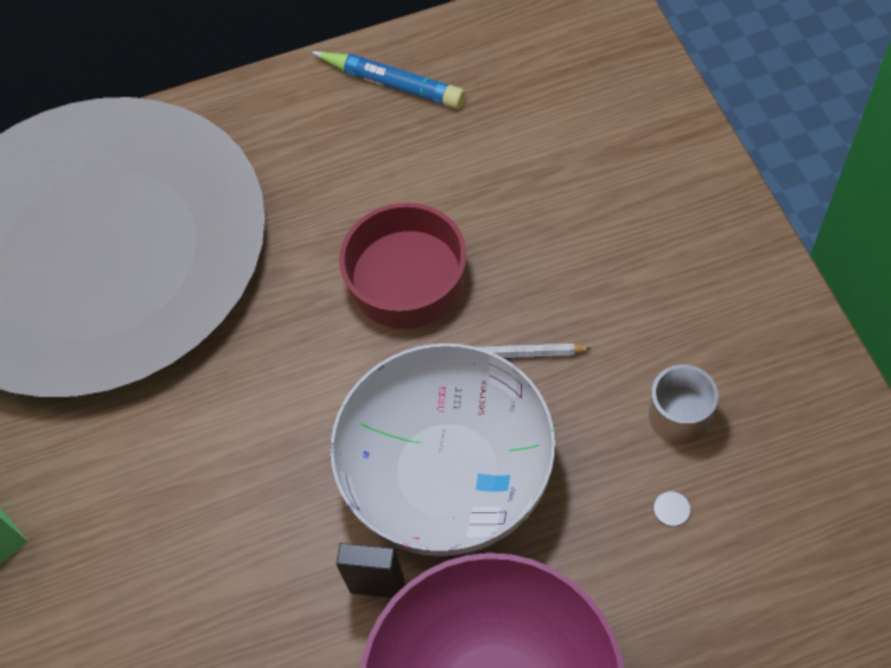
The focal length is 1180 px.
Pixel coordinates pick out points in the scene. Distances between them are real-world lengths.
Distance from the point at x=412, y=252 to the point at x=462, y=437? around 139 mm
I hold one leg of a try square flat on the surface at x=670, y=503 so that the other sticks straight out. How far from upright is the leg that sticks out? around 0 deg
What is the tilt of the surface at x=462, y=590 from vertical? around 38 deg
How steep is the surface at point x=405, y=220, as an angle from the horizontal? around 84 deg
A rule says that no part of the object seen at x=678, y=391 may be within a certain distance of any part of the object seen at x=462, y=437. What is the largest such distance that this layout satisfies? around 63 mm
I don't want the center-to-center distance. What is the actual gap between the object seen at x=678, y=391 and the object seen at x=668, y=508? around 32 mm
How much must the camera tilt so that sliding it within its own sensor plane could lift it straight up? around 61 deg
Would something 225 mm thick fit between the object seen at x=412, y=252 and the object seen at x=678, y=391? no
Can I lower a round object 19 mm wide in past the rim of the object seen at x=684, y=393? yes
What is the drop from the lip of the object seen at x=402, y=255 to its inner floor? around 25 mm
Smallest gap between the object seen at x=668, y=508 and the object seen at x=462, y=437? around 68 mm
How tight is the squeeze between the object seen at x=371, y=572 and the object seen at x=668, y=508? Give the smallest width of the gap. around 151 mm
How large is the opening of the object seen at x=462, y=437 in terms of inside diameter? around 125 mm
